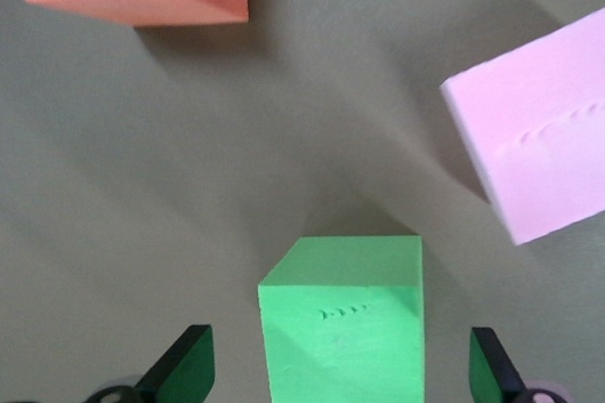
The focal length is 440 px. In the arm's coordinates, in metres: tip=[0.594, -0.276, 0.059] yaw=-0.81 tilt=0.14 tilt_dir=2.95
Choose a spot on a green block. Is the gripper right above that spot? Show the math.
Green block: pixel (343, 346)
Where the gripper would land: (343, 344)
Gap right in the image ≈ -0.001 m
Gap up in the image ≈ -0.001 m
Image right, in the arm's axes = (cos(yaw), sin(yaw)) = (cos(-0.81), sin(-0.81)) = (0.689, -0.724)
Image up, in the arm's axes = (-sin(yaw), cos(yaw)) = (0.724, 0.689)
Move = gap right × image right + gap up × image up = -0.001 × (0.689, -0.724) + (-0.001) × (0.724, 0.689) = (-0.001, 0.000) m
Goal = tip + move = (0.594, -0.276) + (-0.001, 0.000) = (0.593, -0.276) m
Distance to move = √((-0.001)² + 0.000²) = 0.001 m
Lined up (within 0.02 m)? 0.001 < 0.02, so yes
